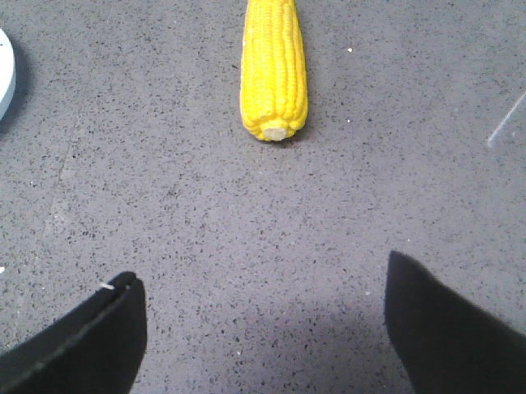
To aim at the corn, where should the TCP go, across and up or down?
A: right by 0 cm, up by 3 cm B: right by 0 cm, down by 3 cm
A: right by 0 cm, up by 3 cm
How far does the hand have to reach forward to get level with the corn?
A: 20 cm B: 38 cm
A: 20 cm
